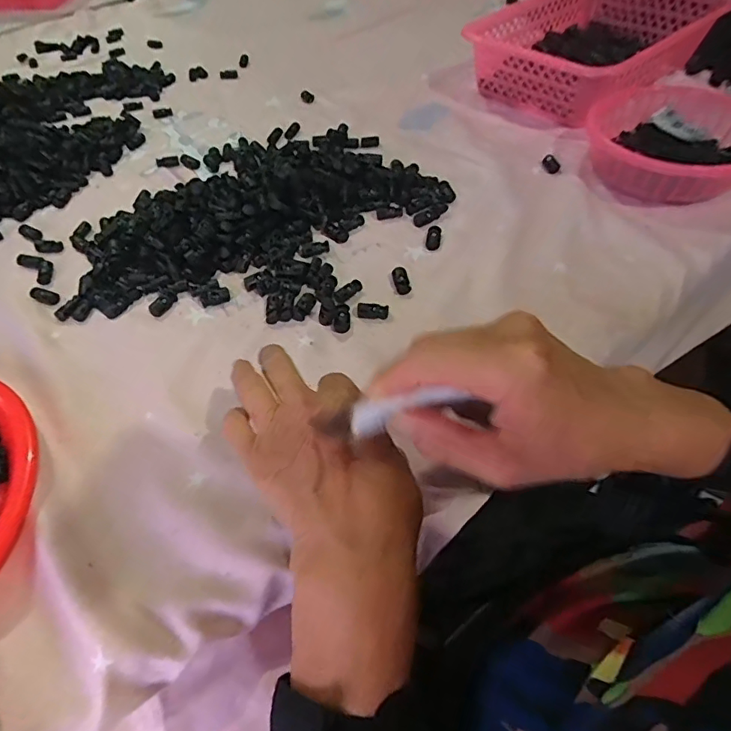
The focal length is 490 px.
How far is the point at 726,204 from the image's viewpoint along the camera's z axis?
19.81 inches

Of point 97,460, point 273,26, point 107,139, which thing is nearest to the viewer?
point 97,460

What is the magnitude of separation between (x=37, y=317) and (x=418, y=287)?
35.1 centimetres

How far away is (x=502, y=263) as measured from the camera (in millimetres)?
474

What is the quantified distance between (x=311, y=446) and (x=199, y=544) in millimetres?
121

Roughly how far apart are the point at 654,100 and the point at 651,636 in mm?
559

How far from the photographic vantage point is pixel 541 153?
0.578 m

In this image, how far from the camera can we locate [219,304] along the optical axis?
444mm

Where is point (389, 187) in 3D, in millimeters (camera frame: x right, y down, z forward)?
(23, -185, 521)

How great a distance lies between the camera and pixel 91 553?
0.297 meters

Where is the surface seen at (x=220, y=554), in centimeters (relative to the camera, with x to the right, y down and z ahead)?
(-9.2, 11.9, 30.0)

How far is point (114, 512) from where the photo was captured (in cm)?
31.6

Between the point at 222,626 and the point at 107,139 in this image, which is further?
the point at 107,139

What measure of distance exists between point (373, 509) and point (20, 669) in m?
0.226

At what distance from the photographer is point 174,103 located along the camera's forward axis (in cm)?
69.0

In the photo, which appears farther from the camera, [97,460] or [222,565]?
[97,460]

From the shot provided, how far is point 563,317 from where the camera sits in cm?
43.4

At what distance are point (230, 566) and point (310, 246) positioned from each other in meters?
0.303

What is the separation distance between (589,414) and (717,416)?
9.6 cm

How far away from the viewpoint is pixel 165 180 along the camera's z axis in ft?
1.845

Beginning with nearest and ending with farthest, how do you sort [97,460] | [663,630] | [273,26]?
1. [663,630]
2. [97,460]
3. [273,26]

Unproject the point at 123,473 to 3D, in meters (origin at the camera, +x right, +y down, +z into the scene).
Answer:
(-0.172, 0.077, 0.334)

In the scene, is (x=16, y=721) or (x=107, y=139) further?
(x=107, y=139)
